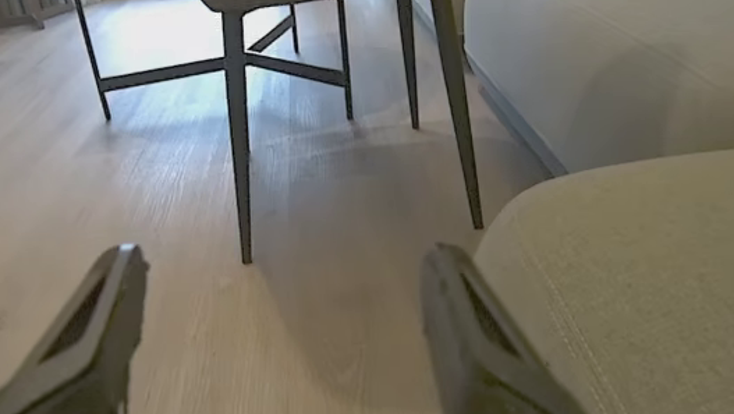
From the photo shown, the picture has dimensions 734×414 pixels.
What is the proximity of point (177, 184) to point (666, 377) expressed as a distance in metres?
1.183

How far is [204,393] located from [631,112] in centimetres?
62.0

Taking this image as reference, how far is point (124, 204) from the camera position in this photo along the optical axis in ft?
4.394

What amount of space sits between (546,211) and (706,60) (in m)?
0.356

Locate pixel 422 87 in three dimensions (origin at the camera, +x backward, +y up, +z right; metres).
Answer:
(-1.728, 0.304, 0.137)

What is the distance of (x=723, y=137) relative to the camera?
689 millimetres

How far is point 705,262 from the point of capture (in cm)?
40.6

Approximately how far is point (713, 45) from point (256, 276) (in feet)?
2.240

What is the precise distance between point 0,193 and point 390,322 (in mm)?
1017

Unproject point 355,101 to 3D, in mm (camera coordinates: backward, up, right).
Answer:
(-1701, 267, -29)

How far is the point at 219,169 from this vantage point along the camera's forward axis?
143.5cm

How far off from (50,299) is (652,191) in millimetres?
938

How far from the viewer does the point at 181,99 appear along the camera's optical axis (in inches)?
73.50

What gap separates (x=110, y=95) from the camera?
2.003 metres

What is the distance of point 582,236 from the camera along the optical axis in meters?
0.461

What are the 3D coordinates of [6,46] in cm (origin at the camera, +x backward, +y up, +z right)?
(-283.1, 71.7, -161.6)

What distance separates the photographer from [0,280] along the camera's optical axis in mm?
1139

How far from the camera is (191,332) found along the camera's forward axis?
96.7 cm
